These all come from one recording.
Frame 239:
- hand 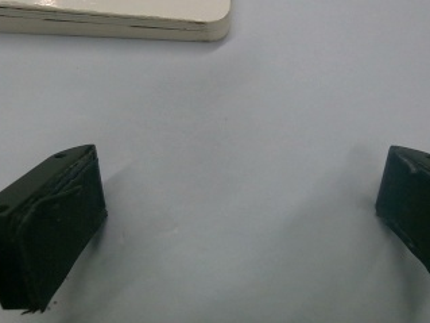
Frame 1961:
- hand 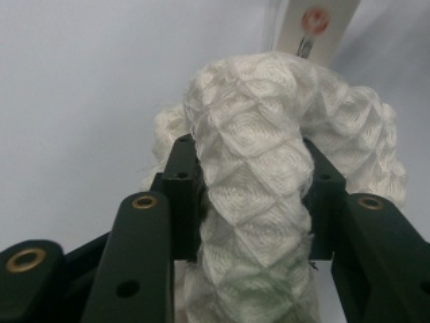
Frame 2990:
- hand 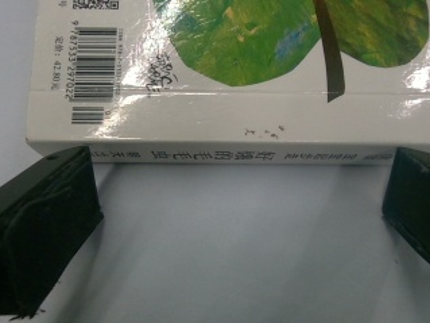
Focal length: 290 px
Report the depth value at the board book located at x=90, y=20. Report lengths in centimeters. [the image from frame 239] approximately 11.7 cm
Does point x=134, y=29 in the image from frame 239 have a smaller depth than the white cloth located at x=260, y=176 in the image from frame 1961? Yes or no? no
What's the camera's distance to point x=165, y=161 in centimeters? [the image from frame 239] approximately 10.3 cm
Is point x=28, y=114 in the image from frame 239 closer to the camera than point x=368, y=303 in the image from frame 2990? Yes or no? no
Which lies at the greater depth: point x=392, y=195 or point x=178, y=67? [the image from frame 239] point x=178, y=67
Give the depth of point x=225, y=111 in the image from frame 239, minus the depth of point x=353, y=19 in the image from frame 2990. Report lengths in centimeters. 2.5 cm
